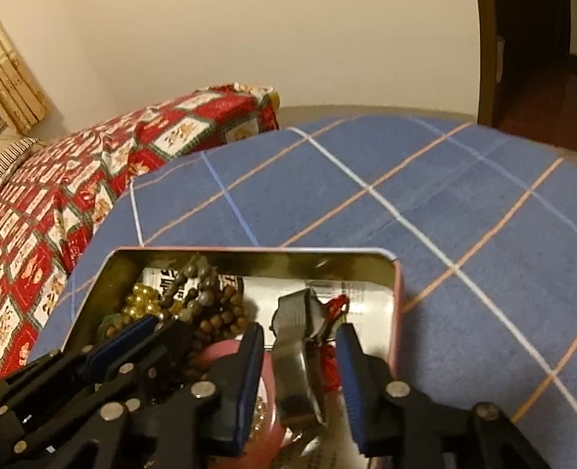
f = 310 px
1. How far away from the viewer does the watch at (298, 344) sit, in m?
Looks like 0.129 metres.
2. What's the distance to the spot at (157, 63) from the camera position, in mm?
Estimated at 1449 millimetres.
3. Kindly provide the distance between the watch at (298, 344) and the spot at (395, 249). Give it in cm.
Roughly 9.3 centimetres.
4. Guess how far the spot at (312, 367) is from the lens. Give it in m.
0.126 metres, roughly.
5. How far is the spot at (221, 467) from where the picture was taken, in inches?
About 4.3 inches from the camera.
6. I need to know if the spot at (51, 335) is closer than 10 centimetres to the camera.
No.
